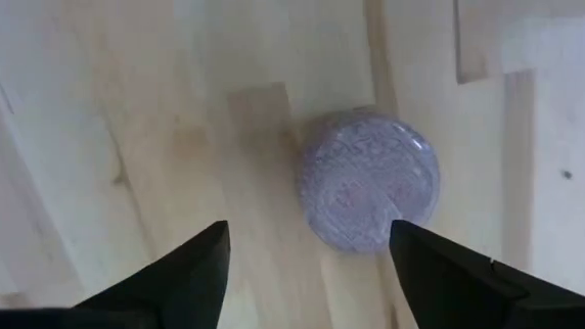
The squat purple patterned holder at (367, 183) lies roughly 4 centimetres from the fingertips.
